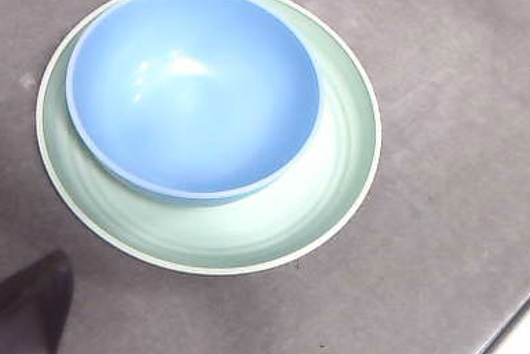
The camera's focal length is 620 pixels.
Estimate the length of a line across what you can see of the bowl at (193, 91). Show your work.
Real size ≈ 13.6 cm
Opposite edges: (81, 37), (301, 147)
Size in pixels = √((301 - 81)² + (147 - 37)²) = 246 px
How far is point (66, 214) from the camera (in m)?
0.346
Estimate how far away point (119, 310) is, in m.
0.325
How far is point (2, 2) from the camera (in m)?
0.404
